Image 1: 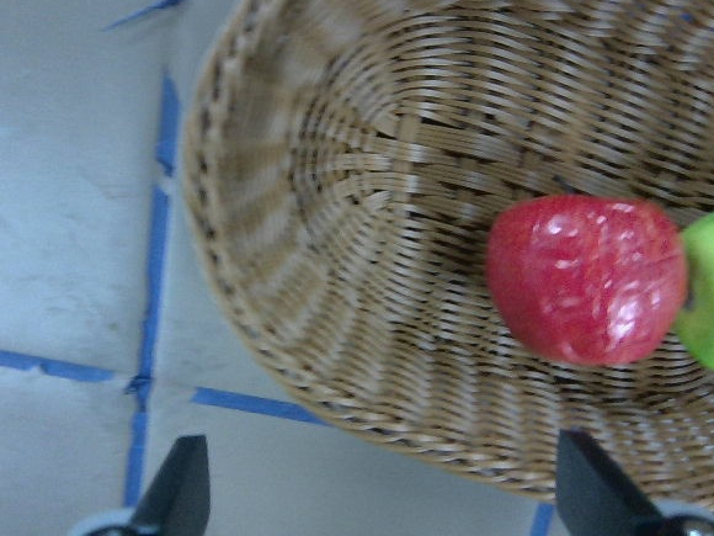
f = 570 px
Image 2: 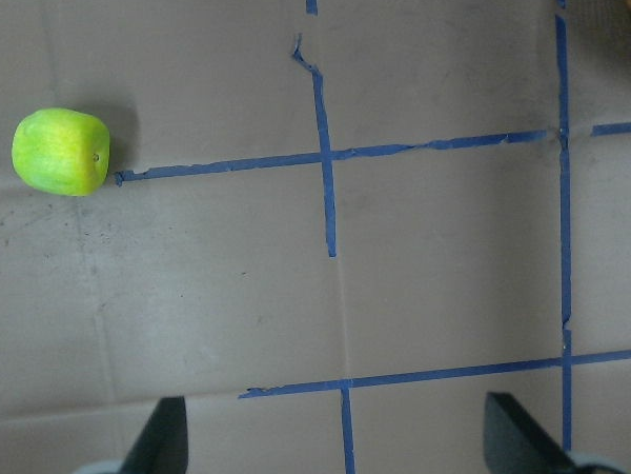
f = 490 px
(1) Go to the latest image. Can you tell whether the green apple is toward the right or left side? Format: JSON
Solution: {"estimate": "left"}
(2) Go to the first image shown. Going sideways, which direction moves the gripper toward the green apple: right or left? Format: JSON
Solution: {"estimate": "right"}
